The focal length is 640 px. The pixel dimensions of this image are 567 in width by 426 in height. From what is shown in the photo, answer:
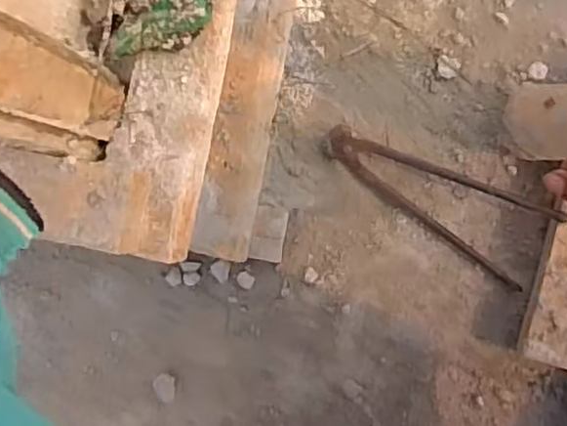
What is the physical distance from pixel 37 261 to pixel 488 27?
21.76 inches

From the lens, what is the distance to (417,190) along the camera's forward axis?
65.9 centimetres

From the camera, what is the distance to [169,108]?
43.7 centimetres

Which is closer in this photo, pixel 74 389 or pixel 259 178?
pixel 259 178

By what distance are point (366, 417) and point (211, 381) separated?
0.173 m

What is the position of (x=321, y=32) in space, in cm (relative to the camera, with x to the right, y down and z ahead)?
(4.0, -19.0, 67.3)

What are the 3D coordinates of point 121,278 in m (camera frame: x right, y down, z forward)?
(-0.180, 0.073, 0.718)

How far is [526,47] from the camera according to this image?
0.639m

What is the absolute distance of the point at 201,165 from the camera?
1.494 ft

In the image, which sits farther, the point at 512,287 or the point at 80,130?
the point at 512,287

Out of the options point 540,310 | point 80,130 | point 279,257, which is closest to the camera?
point 80,130

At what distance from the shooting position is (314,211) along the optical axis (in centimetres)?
67.5

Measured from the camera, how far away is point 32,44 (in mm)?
335

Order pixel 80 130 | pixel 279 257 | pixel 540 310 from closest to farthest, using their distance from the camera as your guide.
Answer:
pixel 80 130 → pixel 540 310 → pixel 279 257

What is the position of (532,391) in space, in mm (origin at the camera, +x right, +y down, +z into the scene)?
(248, 177, 629)

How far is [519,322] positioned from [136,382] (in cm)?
41.6

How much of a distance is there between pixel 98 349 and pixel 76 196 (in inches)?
14.34

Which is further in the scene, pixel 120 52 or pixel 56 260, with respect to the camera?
pixel 56 260

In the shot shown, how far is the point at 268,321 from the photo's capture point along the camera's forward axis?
685mm

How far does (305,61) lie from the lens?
0.677m

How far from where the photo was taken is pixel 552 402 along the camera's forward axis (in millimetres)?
625

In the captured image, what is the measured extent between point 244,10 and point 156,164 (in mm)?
247

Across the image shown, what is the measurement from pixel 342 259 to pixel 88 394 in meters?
0.330
